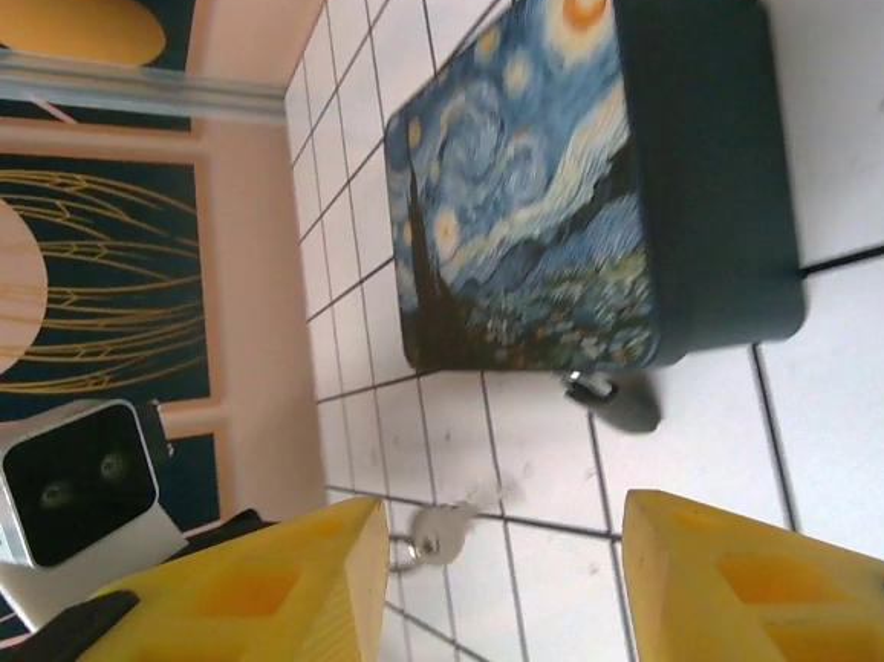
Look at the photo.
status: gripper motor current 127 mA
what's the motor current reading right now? 127 mA
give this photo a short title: starry night box on white tiles
Side of the painted box at 536,173 with respect to the end effector: left or right? Format: JSON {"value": "right"}
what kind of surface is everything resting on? it's a white tiled surface with dark grout lines.
how much further forward from the gripper tips to the painted box at 536,173
(in inches) Format: JSON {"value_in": 5}
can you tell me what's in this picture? a dark box with a swirling starry night painting on it sits on white tiles, with yellow gripper fingers in the foreground and patterned panels off to the left.
